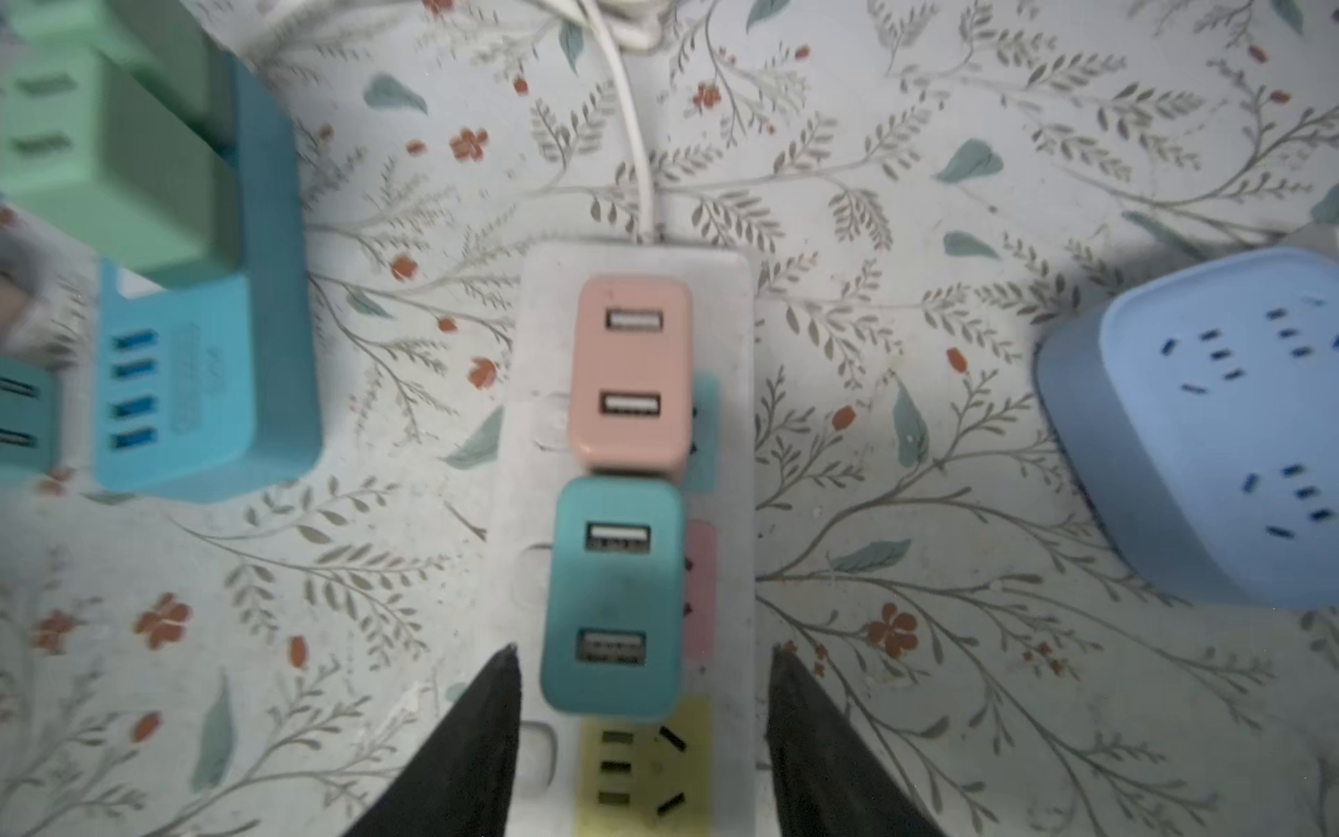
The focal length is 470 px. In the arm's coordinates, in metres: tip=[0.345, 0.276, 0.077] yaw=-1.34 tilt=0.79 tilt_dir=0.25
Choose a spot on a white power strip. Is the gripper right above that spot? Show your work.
White power strip: at (537, 463)
Going straight down, the gripper lands at: (639, 675)
Gap right in the picture: about -0.031 m
Gap up in the picture: about 0.047 m
Picture right, in the arm's axes = (cos(yaw), sin(yaw)) = (cos(-1.34), sin(-1.34)) = (0.229, -0.973)
Picture up, in the arm's axes = (-sin(yaw), cos(yaw)) = (0.973, 0.229)
Move = gap right * picture right + gap up * picture up = -0.031 * (0.229, -0.973) + 0.047 * (0.973, 0.229) = (0.039, 0.041) m
Target = tip + move = (0.345, 0.276) + (0.039, 0.041) = (0.384, 0.317) m
Length of the move = sqrt(0.039^2 + 0.041^2) = 0.057 m
Lined up (within 0.02 m)? 0.057 >= 0.02, so no
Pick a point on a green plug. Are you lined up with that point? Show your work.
Green plug: at (104, 164)
Going straight down, the gripper lands at: (639, 675)
Gap right in the picture: about -0.131 m
Gap up in the picture: about 0.110 m
Picture right, in the arm's axes = (cos(yaw), sin(yaw)) = (cos(-1.34), sin(-1.34)) = (0.229, -0.973)
Picture up, in the arm's axes = (-sin(yaw), cos(yaw)) = (0.973, 0.229)
Move = gap right * picture right + gap up * picture up = -0.131 * (0.229, -0.973) + 0.110 * (0.973, 0.229) = (0.077, 0.153) m
Target = tip + move = (0.345, 0.276) + (0.077, 0.153) = (0.422, 0.429) m
Length of the move = sqrt(0.077^2 + 0.153^2) = 0.171 m
Lined up (within 0.02 m)? 0.171 >= 0.02, so no
